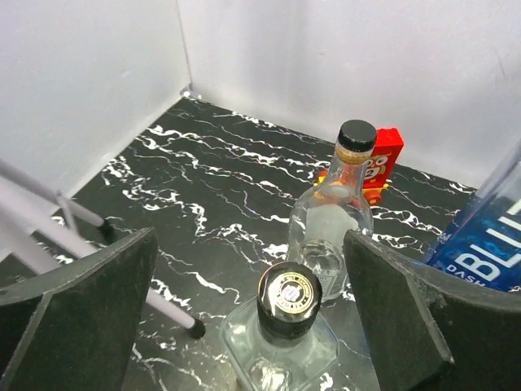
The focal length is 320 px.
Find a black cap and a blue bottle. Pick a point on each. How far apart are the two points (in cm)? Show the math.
Black cap: pixel (356, 136), depth ≈ 23.9 cm
Blue bottle: pixel (478, 248), depth ≈ 24.9 cm
Difference across the image ≈ 13.2 cm
Depth difference = 24.9 - 23.9 = 1.0 cm
Straight-line distance = sqrt(difference across the image^2 + depth difference^2) = sqrt(13.2^2 + 1.0^2) = 13.2 cm
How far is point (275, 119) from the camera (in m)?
0.658
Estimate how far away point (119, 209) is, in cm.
51.5
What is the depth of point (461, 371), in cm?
6.9
